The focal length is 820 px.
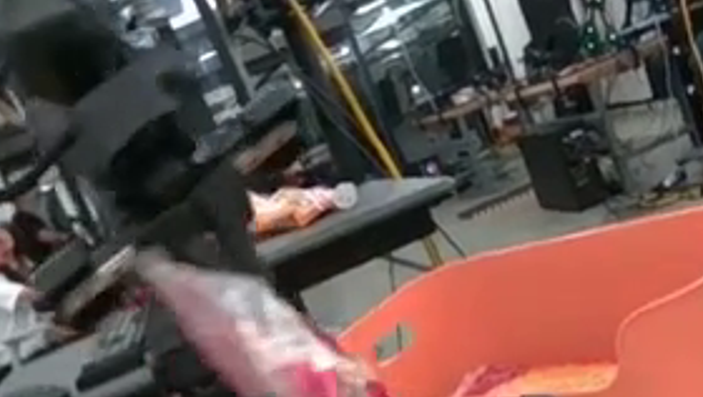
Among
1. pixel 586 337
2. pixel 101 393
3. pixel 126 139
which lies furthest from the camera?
pixel 101 393

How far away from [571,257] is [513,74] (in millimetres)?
4777

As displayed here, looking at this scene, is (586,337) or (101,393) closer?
(586,337)

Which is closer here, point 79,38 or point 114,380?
point 79,38

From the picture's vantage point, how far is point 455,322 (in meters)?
0.68

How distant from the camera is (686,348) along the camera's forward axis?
44.4 centimetres

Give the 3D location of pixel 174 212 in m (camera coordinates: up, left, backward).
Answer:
(-0.008, 0.094, -0.433)

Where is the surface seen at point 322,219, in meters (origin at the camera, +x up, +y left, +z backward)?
(-0.031, 0.040, -1.114)

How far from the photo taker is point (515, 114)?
5119mm

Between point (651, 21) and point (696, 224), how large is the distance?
4400mm

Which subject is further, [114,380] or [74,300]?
[114,380]

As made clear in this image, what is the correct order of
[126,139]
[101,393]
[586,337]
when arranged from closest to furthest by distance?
[126,139] < [586,337] < [101,393]

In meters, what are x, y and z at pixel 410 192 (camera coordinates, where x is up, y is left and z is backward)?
(0.006, -0.079, -1.109)

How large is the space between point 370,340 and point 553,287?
14.8cm

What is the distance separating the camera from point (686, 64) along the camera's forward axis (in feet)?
14.77

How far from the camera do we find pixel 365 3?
532.3cm

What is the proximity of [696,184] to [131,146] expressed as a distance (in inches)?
169.31

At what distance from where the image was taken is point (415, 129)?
5.33 meters

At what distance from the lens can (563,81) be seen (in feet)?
15.43

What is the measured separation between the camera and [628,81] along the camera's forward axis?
476.8 centimetres

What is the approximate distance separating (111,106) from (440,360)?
36.8 centimetres

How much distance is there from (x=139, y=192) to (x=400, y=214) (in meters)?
0.68

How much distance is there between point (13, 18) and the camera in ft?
1.37
